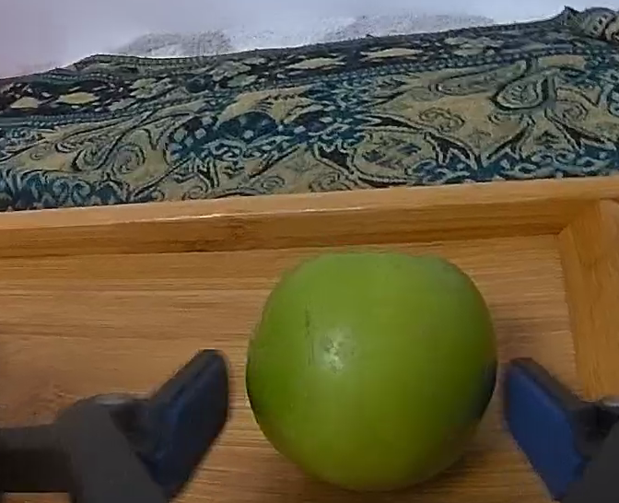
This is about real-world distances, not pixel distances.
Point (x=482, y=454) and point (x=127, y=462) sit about 0.114 m from each other.
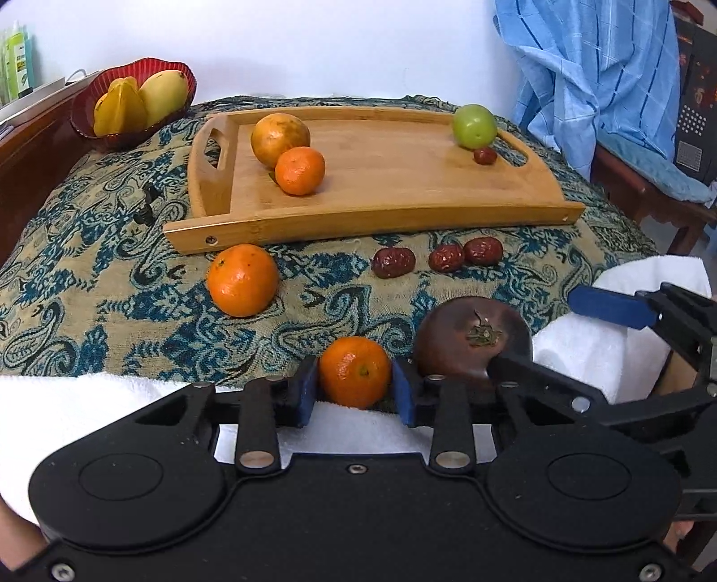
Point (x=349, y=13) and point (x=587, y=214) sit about 0.595 m from each other.
